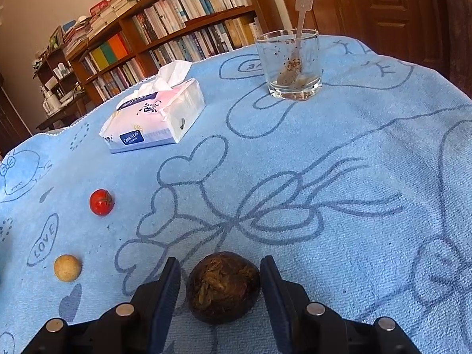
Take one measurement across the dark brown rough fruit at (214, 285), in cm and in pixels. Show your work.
Actual span ≈ 3.4 cm
Edge pixels: (190, 273), (253, 304)
Apparent span = √((253 - 190)² + (304 - 273)²) = 70 px
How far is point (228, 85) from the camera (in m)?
0.337
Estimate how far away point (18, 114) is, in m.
3.776
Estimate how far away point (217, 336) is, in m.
0.119
